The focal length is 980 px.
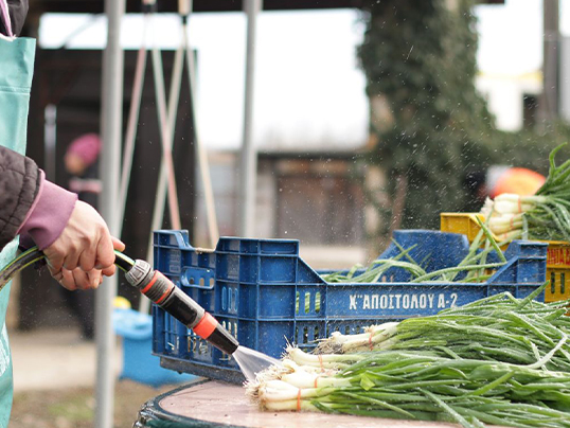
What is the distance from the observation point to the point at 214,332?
195cm

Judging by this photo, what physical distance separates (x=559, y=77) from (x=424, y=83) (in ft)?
5.32

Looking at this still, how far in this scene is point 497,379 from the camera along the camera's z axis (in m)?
1.70

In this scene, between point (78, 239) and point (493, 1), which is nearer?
point (78, 239)

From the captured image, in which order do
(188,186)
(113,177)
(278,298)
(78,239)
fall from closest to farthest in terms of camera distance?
(78,239) → (278,298) → (113,177) → (188,186)

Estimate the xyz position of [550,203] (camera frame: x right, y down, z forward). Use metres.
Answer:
(0.76, -0.03, 2.82)

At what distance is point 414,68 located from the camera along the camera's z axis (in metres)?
11.6

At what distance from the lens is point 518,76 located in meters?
18.8

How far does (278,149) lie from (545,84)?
1148 cm

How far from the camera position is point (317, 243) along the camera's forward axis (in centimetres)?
2465

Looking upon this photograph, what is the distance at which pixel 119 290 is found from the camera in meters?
8.33

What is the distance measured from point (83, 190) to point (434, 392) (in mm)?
7808

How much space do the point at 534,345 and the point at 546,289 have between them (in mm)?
841

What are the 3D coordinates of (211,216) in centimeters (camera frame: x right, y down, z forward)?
(-49, 2, 650)

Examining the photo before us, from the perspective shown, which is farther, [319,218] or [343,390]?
[319,218]

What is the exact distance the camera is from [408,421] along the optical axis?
5.61 feet

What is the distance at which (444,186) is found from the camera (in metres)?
11.2

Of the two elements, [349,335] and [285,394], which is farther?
[349,335]

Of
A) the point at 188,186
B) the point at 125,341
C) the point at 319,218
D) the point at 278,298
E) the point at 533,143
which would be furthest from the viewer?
the point at 319,218

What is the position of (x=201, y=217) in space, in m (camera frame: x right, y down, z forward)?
(-1.50, 0.07, 17.61)

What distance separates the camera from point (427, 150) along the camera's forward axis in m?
11.3

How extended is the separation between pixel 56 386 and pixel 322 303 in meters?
5.58

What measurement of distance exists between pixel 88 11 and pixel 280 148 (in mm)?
12364
